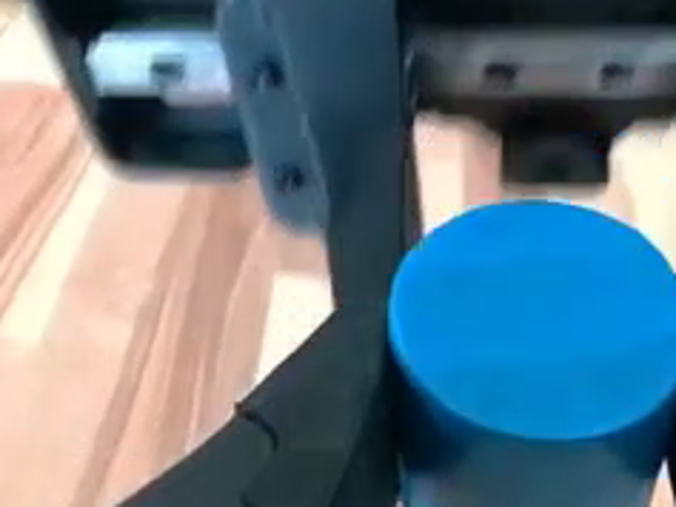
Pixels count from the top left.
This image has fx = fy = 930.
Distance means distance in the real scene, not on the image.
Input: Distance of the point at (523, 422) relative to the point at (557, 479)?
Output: around 0.8 cm
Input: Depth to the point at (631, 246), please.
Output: around 9.6 cm
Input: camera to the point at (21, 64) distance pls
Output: around 51.8 cm
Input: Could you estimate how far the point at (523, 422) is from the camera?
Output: around 8.4 cm
